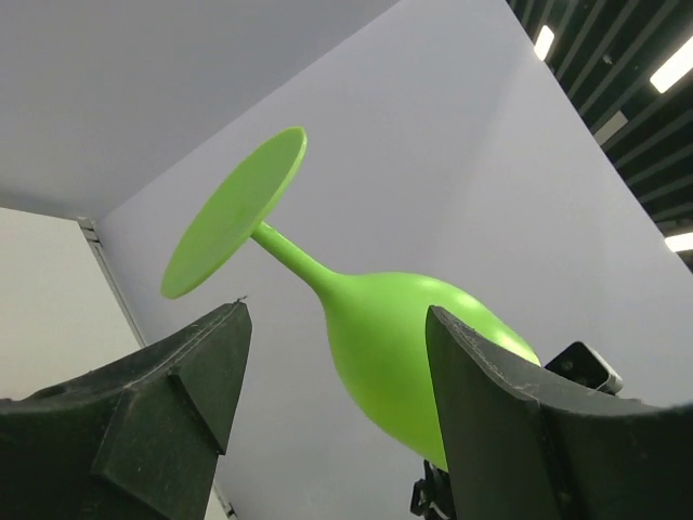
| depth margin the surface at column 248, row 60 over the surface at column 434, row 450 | 58 cm |
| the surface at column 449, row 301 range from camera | 18 cm |
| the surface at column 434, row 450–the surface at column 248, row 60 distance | 75 cm |
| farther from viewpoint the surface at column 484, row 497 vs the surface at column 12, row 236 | the surface at column 12, row 236 |
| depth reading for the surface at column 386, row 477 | 76 cm |
